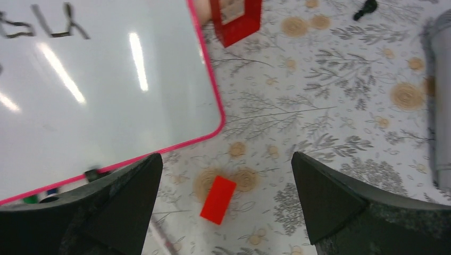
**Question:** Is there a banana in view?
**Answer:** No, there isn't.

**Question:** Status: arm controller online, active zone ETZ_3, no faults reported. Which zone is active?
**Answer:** The active zone is ETZ_3.

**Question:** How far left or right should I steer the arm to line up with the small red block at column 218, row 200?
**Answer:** 0.010 metres left.

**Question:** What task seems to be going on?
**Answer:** The gripper seems to be moving in to pick up a small red block.

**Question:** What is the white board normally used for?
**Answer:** Writing or drawing on

